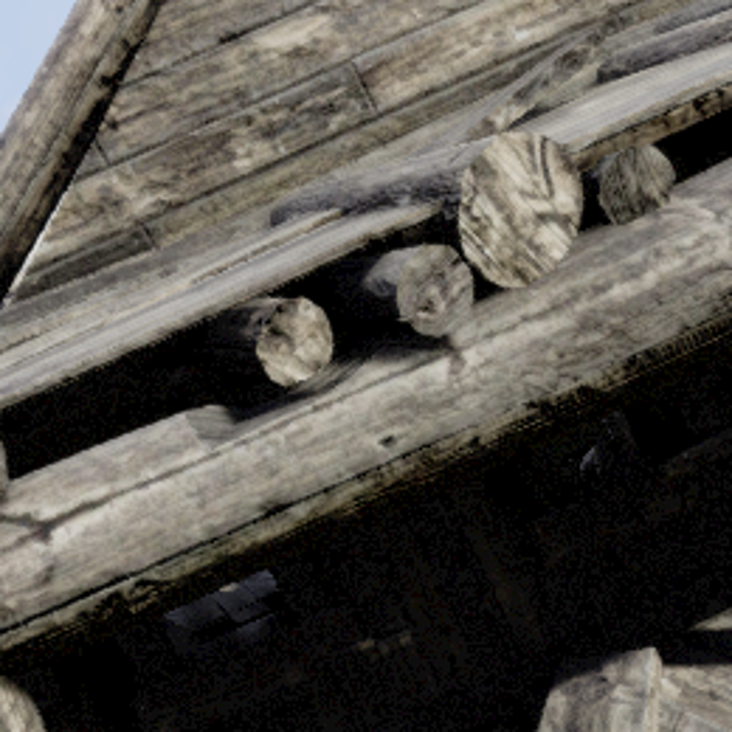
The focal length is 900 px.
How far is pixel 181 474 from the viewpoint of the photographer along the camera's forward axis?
8.85 feet

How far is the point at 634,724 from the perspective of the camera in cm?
413

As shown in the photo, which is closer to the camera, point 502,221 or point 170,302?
point 502,221

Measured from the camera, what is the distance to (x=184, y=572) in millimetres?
2688

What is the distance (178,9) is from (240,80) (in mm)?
500

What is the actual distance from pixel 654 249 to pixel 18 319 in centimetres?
308

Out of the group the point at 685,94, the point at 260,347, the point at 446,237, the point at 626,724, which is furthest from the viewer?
the point at 626,724

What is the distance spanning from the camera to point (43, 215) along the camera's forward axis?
16.9 ft

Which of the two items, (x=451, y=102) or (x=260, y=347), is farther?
(x=451, y=102)

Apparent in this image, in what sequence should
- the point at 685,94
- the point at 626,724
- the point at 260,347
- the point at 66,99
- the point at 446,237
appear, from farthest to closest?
the point at 66,99 → the point at 626,724 → the point at 685,94 → the point at 446,237 → the point at 260,347

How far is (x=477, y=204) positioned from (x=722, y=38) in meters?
2.21

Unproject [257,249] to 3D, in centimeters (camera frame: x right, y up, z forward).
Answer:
(-48, 46, 393)

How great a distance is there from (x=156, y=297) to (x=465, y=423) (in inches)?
59.6

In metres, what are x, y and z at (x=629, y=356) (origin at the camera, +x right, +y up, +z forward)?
(0.79, -0.01, 3.12)

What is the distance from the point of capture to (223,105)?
18.1 ft

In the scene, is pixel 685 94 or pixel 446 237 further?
pixel 685 94

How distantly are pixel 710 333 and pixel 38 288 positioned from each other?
3524 millimetres

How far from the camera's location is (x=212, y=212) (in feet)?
17.8

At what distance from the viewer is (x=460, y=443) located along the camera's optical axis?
9.74 ft

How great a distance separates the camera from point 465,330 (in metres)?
3.06

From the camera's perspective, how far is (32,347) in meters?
3.77

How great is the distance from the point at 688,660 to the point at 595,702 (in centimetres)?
81

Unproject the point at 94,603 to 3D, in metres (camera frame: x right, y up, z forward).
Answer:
(-0.82, -0.71, 2.57)
